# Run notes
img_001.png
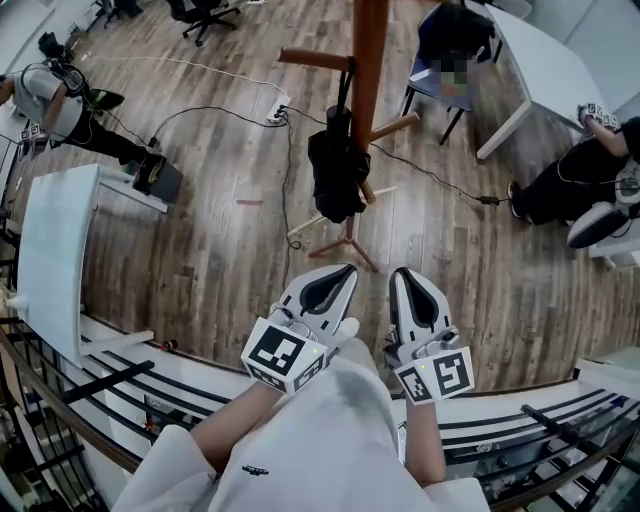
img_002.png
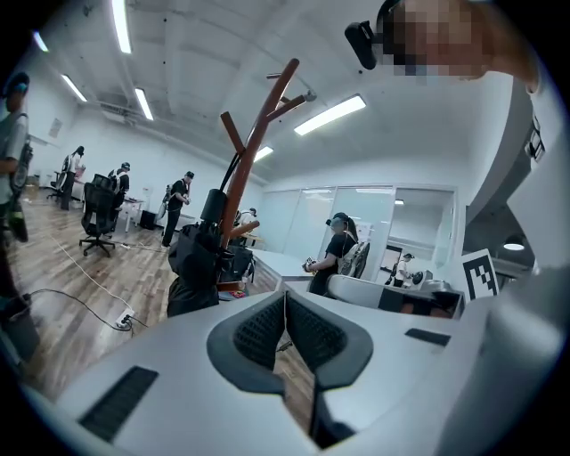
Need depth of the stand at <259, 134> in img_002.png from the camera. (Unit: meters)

0.26 m.

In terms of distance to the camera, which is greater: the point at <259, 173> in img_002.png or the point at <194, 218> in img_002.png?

The point at <259, 173> in img_002.png.

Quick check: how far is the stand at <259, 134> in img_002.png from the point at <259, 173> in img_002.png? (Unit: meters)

5.33 m.

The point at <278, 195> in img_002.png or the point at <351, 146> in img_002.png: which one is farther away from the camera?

The point at <278, 195> in img_002.png.

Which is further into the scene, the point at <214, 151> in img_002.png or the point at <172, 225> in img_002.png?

The point at <214, 151> in img_002.png.

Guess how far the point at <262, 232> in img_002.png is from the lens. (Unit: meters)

4.60 m.

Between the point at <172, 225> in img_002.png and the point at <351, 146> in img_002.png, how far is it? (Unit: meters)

4.69 m.

